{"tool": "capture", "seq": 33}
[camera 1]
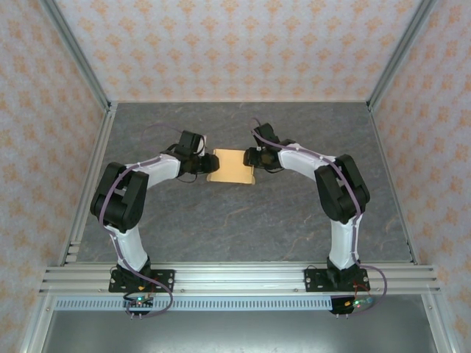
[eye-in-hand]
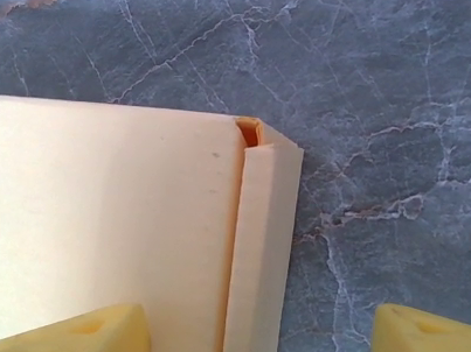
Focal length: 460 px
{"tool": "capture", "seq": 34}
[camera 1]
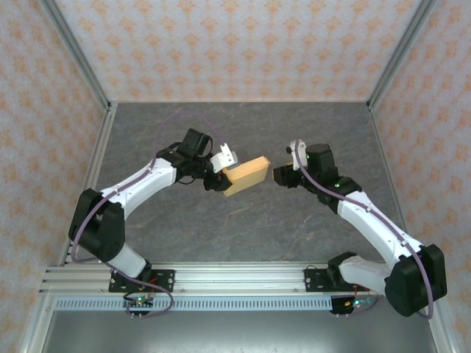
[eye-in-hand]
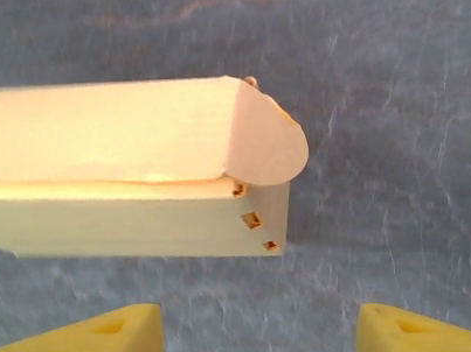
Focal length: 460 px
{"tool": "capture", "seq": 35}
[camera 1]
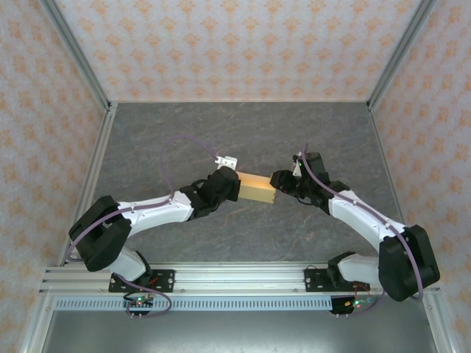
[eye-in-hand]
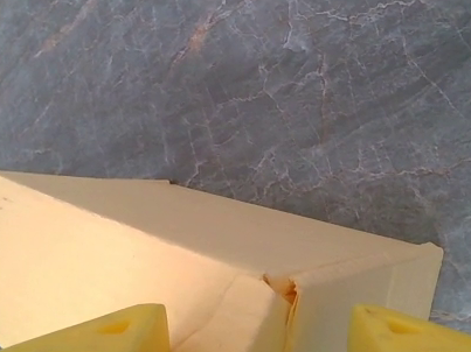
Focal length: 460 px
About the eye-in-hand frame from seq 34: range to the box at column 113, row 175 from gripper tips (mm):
68
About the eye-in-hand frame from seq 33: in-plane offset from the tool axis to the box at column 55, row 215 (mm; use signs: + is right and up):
[-45, +16]
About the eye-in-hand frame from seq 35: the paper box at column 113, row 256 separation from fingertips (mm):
44
